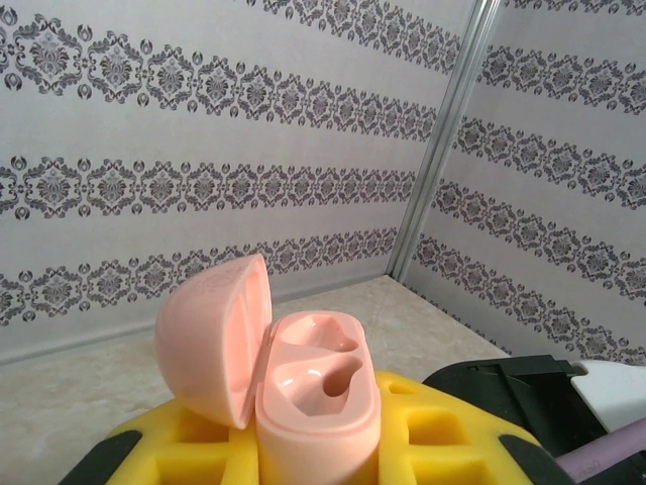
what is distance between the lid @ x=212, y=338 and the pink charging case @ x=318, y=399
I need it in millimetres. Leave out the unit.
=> 26
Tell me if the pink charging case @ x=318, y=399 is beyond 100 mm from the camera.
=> Nope.
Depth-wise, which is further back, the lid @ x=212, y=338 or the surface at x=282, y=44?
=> surface at x=282, y=44
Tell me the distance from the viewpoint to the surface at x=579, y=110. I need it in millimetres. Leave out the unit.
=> 661
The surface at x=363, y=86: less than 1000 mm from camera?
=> Yep.
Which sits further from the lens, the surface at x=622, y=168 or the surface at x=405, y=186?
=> surface at x=405, y=186
